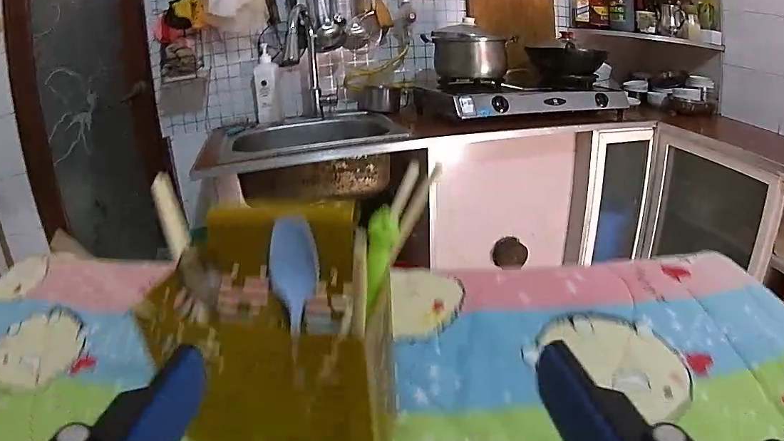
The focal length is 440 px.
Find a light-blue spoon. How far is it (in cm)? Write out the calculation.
Position in the image: (294, 261)
Endpoints: (269, 276), (318, 276)
Size in the image = 318 - 269 = 49 px
Actual size: about 3.3 cm
Depth = focal length * actual size / size in the image = 440 * 3.3 / 49 = 29.6 cm
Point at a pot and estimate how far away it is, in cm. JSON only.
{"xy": [467, 53], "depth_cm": 126.3}
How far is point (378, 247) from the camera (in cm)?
25.7
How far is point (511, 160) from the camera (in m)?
1.28
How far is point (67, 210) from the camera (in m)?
1.49
